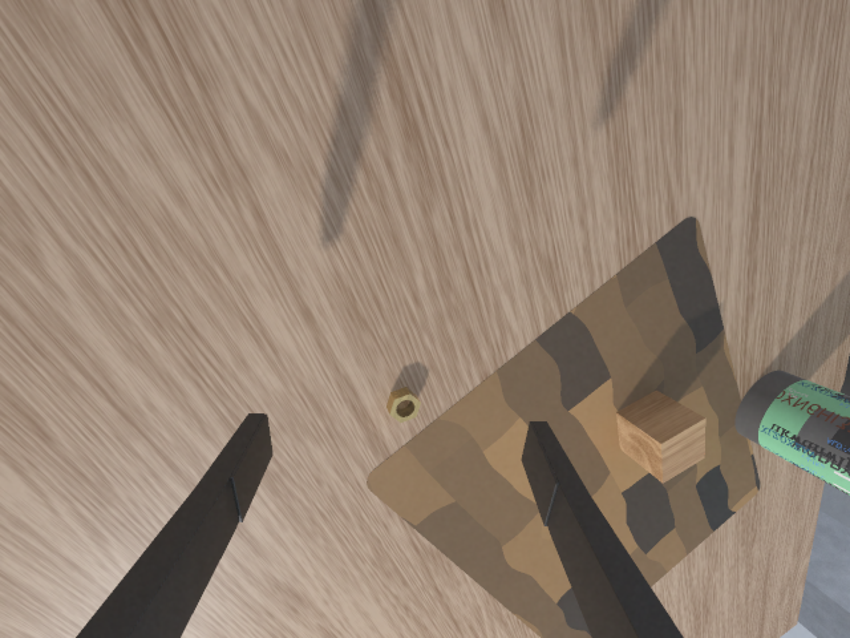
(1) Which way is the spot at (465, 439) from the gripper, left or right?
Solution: right
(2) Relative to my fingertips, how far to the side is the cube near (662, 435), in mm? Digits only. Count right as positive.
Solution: +136
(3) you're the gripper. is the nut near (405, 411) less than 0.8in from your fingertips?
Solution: No
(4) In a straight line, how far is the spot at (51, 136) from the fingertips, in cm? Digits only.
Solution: 13.2
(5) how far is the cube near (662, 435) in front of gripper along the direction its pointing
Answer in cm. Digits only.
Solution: 5.9
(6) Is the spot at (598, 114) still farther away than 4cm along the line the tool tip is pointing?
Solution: Yes
